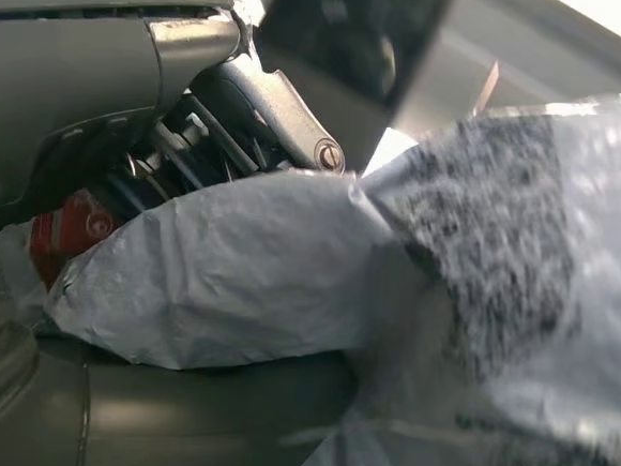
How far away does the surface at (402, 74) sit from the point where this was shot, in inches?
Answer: 15.1 inches.
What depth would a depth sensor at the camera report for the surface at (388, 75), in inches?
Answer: 15.0 inches.
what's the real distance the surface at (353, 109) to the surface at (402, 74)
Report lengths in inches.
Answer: 2.0 inches.
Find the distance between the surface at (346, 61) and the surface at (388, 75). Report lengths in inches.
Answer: 1.4 inches.
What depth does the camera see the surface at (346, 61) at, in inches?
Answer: 15.0 inches.
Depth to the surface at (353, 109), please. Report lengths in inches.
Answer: 14.9 inches.
